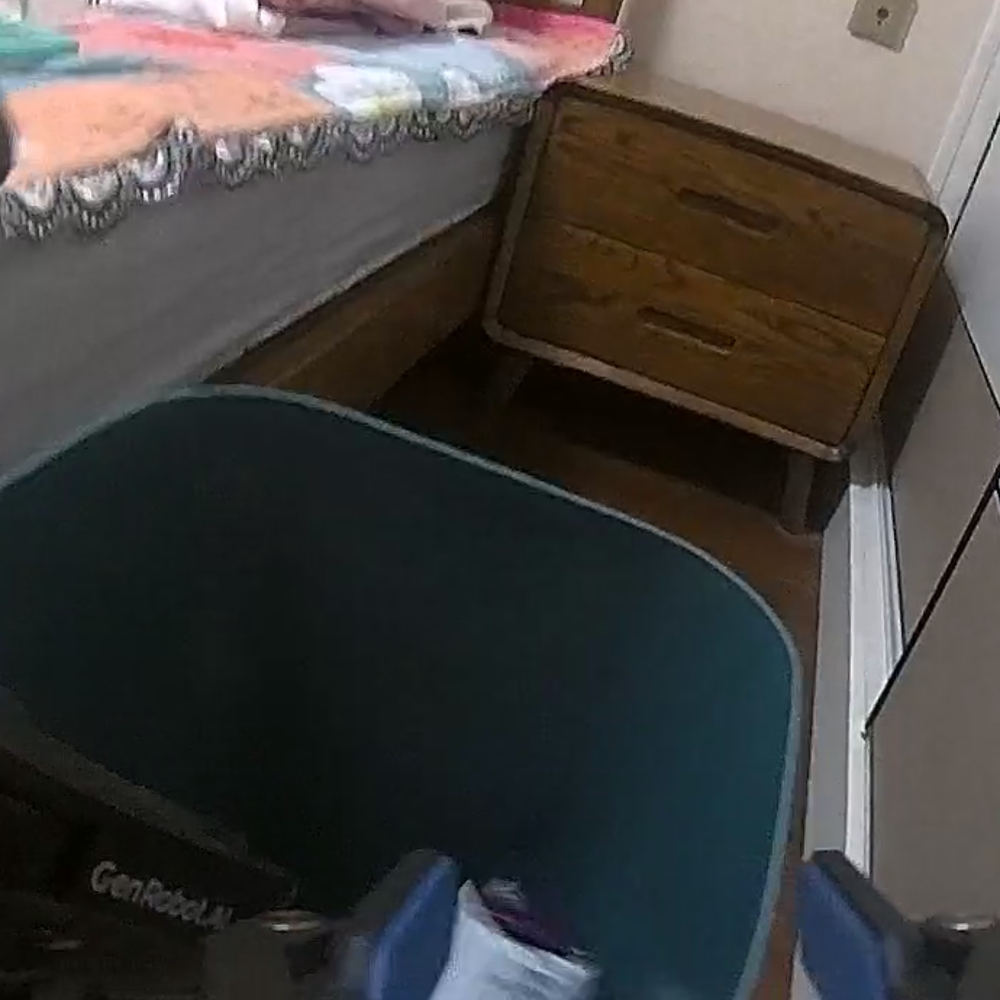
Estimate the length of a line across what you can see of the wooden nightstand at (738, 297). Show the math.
Real size ≈ 48.8 cm
Endpoints: (513, 198), (893, 365)
Apparent size = √((893 - 513)² + (365 - 198)²) = 415 px
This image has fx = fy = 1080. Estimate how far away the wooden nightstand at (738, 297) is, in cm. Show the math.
Depth = focal length × real size / apparent size = 1080 × 48.8 / 415 = 127.0 cm
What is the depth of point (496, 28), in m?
1.18
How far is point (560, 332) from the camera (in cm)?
126.9
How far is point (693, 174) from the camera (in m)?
1.14
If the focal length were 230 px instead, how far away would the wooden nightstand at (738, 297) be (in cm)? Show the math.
Depth = focal length × real size / apparent size = 230 × 48.8 / 415 = 27.0 cm
